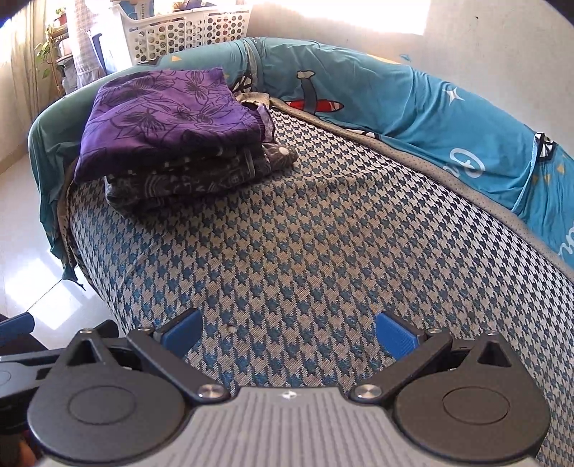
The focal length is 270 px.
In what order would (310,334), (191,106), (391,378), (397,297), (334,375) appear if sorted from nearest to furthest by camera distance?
(391,378) < (334,375) < (310,334) < (397,297) < (191,106)

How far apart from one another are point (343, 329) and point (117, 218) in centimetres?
34.4

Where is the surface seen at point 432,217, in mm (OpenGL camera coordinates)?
(222, 49, -371)

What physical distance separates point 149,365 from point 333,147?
0.48 meters

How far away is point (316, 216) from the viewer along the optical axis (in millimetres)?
367

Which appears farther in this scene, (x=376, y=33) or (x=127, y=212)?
(x=376, y=33)

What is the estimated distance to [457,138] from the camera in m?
0.40

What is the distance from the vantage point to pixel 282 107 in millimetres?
567

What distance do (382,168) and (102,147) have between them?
1.410 ft

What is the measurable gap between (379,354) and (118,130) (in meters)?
0.39

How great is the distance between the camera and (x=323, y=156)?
454mm

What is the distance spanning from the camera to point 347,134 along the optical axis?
19.61 inches

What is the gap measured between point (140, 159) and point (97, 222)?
0.501ft

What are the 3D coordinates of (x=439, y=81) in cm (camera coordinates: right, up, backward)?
(29.4, 32.7, -38.3)

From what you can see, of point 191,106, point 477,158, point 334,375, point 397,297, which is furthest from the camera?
point 477,158

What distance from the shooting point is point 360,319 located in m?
0.28

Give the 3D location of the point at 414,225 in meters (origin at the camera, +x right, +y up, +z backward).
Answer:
(0.185, 0.036, -0.362)

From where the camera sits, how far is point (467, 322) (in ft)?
0.88

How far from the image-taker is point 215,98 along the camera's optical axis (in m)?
0.36

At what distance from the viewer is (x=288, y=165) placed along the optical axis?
1.421ft

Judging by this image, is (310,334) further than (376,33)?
No

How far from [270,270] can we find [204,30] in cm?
63.0
